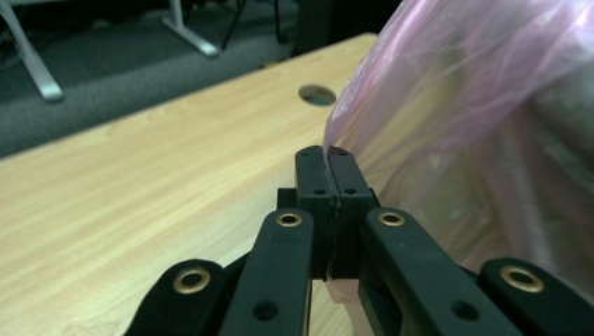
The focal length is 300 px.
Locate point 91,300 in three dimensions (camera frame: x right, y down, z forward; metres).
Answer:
(-0.128, 0.084, 0.189)

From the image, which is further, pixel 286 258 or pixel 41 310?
pixel 41 310

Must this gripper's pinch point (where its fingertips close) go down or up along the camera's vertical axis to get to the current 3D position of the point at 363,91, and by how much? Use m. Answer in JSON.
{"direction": "up", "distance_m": 0.034}

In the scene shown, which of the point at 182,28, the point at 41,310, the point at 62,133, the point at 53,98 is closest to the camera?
the point at 41,310

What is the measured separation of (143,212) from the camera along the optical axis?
0.779 ft

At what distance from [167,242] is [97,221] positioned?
5.6cm

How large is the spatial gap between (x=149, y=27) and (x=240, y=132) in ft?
6.13

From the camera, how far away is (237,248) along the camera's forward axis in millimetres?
227

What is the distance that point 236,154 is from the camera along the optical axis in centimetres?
29.5

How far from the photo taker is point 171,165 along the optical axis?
273 millimetres

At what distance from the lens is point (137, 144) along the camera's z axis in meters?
0.28

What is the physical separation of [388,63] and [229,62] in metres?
1.68

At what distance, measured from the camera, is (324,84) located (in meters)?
0.41

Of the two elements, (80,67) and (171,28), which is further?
(171,28)

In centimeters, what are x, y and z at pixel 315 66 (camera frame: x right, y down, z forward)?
(3.0, -14.8, 44.3)

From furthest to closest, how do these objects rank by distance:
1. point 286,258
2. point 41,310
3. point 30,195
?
point 30,195 > point 41,310 > point 286,258

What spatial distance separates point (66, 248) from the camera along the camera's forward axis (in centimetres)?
20.9

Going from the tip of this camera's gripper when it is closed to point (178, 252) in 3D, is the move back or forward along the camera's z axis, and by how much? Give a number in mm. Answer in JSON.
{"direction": "forward", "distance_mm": 106}

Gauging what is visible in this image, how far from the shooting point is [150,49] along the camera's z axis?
1.62 metres

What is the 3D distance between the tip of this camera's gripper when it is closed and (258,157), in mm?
191

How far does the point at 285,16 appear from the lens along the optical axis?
6.738ft

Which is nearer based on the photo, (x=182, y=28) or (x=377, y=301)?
(x=377, y=301)

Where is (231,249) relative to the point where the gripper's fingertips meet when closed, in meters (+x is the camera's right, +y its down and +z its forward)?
(-0.058, 0.055, 0.113)

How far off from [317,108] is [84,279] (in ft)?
0.92

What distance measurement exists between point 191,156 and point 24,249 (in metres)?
0.14

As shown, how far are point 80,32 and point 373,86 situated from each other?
81.41 inches

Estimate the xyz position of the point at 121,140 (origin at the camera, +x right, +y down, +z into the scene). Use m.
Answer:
(-0.165, -0.025, 0.286)
